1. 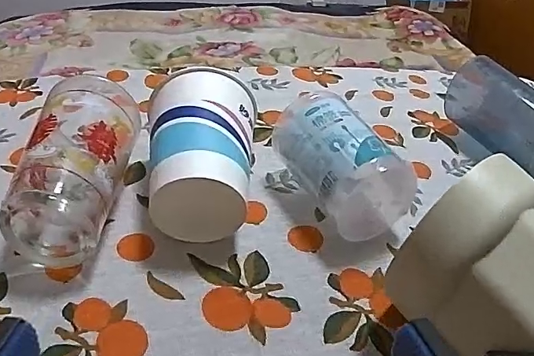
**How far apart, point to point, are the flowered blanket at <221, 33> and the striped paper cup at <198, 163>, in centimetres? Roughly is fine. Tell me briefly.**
Estimated: 109cm.

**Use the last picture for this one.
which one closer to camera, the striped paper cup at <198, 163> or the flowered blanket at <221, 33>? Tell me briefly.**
the striped paper cup

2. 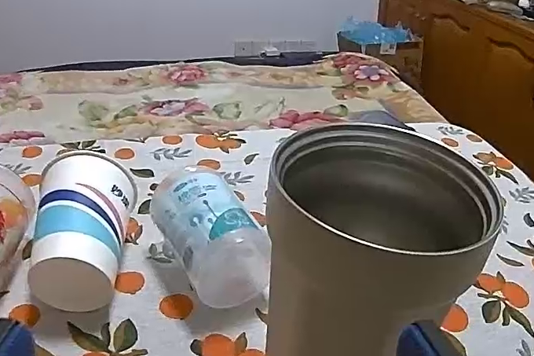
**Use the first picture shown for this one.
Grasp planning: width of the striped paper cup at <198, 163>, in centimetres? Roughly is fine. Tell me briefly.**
6cm or so.

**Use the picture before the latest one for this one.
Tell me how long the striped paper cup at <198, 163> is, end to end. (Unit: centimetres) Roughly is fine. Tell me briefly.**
Best guess, 10cm.

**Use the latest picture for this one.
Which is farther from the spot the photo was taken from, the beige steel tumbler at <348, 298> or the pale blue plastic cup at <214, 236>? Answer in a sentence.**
The pale blue plastic cup sits farther back.

